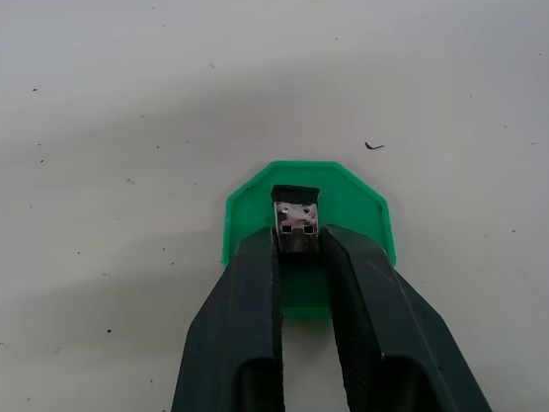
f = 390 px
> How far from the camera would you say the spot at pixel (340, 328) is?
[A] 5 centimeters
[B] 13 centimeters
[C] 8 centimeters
C
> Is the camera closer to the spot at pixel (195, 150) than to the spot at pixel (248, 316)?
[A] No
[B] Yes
A
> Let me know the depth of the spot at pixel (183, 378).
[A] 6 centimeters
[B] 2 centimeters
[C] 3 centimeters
A
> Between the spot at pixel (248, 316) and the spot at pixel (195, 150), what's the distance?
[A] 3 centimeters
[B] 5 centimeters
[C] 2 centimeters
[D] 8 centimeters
D
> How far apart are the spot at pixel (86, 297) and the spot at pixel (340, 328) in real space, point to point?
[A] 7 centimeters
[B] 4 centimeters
A
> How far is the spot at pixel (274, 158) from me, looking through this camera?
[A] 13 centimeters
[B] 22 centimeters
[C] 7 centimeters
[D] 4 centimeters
A
